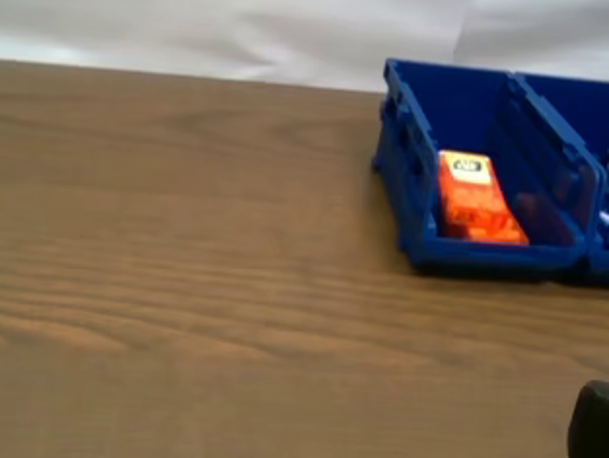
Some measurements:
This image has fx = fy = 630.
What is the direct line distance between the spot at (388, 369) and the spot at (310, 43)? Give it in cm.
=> 35.6 cm.
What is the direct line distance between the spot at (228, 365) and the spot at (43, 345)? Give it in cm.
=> 9.3 cm.
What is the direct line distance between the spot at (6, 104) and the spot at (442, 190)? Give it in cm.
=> 36.0 cm.
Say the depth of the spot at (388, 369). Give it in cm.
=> 33.7 cm.
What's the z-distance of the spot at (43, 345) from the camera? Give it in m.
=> 0.311 m.
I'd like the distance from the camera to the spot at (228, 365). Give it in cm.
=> 32.2 cm.
